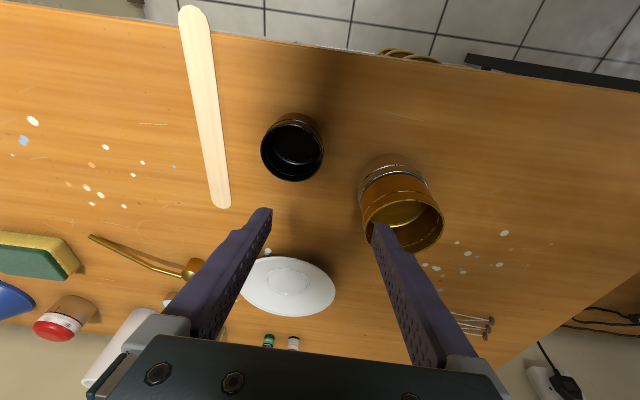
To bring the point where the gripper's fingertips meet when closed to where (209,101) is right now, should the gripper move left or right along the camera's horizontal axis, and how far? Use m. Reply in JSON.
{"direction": "left", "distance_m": 0.105}

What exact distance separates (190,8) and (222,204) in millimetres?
189

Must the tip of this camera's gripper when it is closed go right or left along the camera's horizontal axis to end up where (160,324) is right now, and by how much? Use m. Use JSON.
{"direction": "left", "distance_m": 0.047}

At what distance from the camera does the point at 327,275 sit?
12.92 inches

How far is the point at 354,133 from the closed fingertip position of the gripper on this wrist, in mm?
109

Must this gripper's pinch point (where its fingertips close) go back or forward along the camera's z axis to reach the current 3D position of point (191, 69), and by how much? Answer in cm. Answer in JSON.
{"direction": "forward", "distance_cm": 3.7}

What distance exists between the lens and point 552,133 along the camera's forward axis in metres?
0.218

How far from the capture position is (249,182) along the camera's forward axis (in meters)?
0.270

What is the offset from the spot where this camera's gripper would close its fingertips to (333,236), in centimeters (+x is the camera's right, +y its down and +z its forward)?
(1.6, 3.0, 14.5)

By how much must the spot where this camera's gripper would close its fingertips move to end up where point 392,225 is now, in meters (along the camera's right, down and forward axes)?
(0.072, 0.007, 0.071)

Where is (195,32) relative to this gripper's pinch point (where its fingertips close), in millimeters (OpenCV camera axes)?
(-101, -152, 21)

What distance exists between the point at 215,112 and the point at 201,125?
2.2cm

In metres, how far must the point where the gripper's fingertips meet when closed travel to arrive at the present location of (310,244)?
0.162

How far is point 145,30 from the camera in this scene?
0.626 ft

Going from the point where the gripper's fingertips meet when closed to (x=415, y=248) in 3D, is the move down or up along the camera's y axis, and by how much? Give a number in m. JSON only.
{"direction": "down", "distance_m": 0.025}

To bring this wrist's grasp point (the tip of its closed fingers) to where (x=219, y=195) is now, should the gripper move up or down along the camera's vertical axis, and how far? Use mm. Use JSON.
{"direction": "up", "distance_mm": 24}

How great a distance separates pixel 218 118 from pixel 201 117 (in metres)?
0.017

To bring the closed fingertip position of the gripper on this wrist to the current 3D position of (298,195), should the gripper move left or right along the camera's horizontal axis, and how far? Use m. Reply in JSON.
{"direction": "left", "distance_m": 0.027}

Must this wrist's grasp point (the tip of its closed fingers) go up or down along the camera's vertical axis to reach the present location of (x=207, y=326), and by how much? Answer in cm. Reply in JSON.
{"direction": "down", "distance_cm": 2.1}

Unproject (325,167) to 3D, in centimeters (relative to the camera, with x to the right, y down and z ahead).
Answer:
(0.6, -3.5, 25.3)
